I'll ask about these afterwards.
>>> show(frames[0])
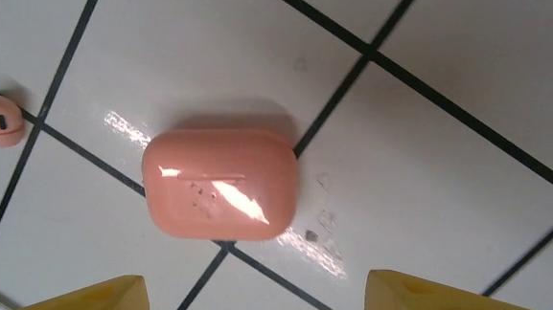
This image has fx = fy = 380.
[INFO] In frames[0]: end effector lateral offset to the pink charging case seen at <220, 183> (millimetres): left 12
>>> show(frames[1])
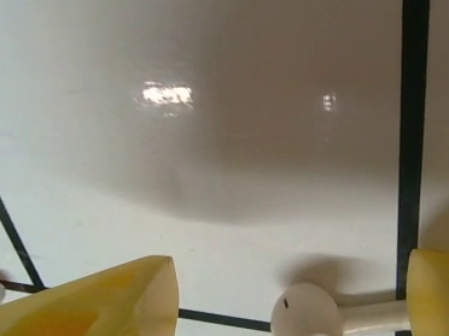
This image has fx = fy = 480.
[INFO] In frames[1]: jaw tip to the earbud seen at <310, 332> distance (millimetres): 14
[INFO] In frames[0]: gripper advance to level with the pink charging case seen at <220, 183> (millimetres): 51
